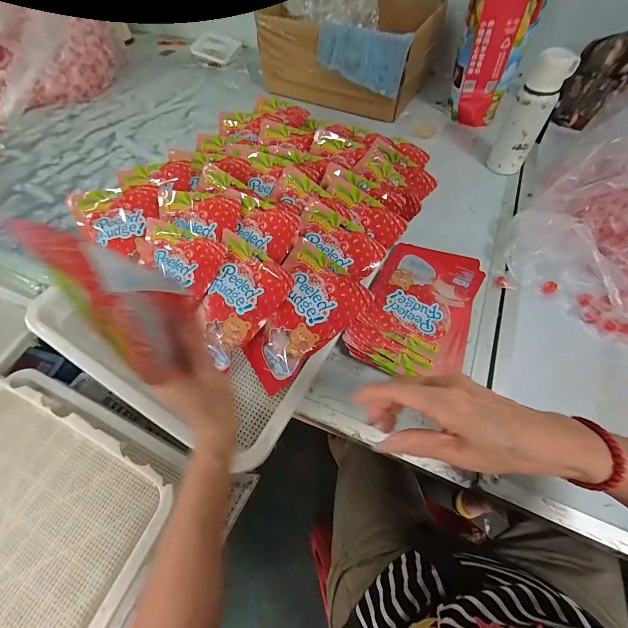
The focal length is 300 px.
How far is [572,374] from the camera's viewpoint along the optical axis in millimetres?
492

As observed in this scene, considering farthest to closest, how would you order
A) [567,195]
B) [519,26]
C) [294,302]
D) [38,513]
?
1. [519,26]
2. [567,195]
3. [38,513]
4. [294,302]

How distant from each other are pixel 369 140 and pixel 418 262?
29.4cm

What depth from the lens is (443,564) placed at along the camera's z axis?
36.7 cm

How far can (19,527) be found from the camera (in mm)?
499

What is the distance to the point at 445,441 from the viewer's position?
21.0cm

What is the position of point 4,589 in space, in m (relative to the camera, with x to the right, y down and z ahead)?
(-0.470, 0.418, 0.461)

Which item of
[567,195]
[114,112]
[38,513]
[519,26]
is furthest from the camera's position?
[114,112]

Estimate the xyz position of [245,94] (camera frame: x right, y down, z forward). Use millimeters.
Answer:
(-240, -768, 1062)

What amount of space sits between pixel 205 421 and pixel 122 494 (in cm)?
39.5

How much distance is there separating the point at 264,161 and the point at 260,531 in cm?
105.6

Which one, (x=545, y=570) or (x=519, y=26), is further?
(x=519, y=26)

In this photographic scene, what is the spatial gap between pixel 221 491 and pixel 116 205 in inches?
21.14

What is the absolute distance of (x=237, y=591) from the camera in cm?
87.2

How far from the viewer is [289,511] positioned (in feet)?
3.345

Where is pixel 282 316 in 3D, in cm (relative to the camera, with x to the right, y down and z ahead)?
(-4.8, 0.4, 46.0)

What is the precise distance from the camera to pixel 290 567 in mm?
932

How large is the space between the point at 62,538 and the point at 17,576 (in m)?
0.069

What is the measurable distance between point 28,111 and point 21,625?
136.5cm

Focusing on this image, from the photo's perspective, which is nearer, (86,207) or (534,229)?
(86,207)

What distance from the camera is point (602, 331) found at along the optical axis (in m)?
0.525

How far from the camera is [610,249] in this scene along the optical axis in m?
0.613

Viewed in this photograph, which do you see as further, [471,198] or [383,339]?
[471,198]
